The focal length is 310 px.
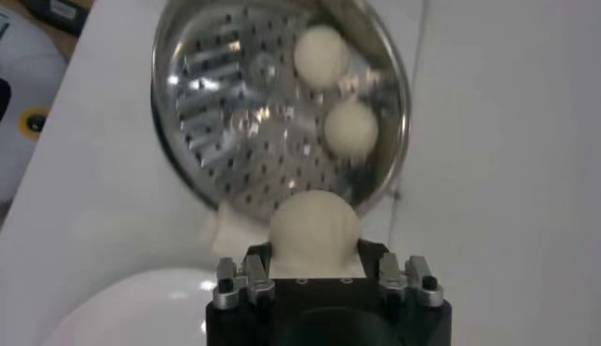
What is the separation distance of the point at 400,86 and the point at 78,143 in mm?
440

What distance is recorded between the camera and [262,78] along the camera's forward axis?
0.382m

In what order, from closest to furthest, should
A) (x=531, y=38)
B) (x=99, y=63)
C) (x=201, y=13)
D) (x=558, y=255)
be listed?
1. (x=201, y=13)
2. (x=558, y=255)
3. (x=99, y=63)
4. (x=531, y=38)

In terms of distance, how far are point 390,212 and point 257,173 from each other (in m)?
0.358

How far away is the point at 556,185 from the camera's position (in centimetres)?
41.5

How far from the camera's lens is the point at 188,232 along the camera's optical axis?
466 millimetres

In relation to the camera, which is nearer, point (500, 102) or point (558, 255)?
point (558, 255)

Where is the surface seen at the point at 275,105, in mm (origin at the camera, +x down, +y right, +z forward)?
(-91, -34, 386)

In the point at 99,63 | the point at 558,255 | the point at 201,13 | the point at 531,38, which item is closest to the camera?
the point at 201,13

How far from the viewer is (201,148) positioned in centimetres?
34.2

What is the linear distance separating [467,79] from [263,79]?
0.426 metres

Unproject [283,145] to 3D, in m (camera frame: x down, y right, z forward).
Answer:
(-0.042, -0.024, 0.386)

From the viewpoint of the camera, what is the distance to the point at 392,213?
63.1 centimetres

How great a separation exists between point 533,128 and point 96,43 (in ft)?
2.156

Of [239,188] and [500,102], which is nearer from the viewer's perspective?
[239,188]

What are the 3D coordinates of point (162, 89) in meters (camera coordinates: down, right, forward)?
(-0.093, -0.147, 0.323)

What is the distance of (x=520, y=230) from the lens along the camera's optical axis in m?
0.433

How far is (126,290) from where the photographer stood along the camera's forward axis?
1.324 feet

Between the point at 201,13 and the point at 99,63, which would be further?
the point at 99,63

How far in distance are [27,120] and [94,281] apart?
0.652 metres

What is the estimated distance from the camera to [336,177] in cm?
41.3

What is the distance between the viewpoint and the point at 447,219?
1.742 ft

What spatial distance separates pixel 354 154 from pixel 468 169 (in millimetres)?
263
